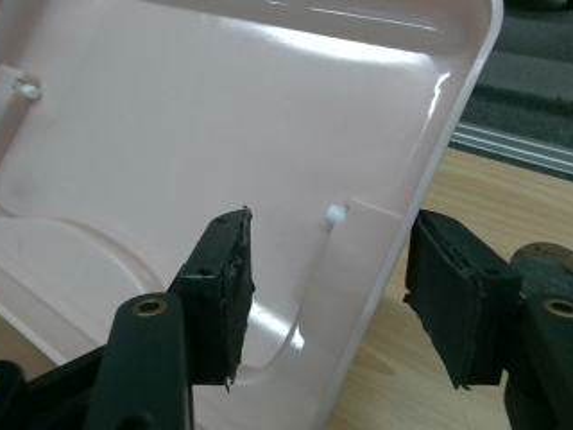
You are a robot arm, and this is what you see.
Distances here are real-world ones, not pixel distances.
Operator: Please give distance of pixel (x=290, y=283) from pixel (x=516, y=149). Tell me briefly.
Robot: Between pixel (x=290, y=283) and pixel (x=516, y=149), the distance is 114.6 centimetres.
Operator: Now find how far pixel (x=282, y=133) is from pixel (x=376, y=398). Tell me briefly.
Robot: Going straight from pixel (x=376, y=398) to pixel (x=282, y=133) covers 15.7 centimetres.
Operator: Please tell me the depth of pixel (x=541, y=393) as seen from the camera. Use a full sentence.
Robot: Relative to the camera, pixel (x=541, y=393) sits at a depth of 6.1 centimetres.
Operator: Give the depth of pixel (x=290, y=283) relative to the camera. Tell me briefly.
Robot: The distance between the lens and pixel (x=290, y=283) is 13.0 centimetres.
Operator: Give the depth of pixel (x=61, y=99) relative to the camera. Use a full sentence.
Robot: From the viewpoint of this photo, pixel (x=61, y=99) is 19.1 centimetres away.
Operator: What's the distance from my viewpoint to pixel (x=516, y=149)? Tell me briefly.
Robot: The camera sees pixel (x=516, y=149) at a depth of 106.0 centimetres.
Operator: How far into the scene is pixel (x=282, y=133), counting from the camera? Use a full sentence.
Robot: Seen from the camera, pixel (x=282, y=133) lies at a depth of 14.9 centimetres.
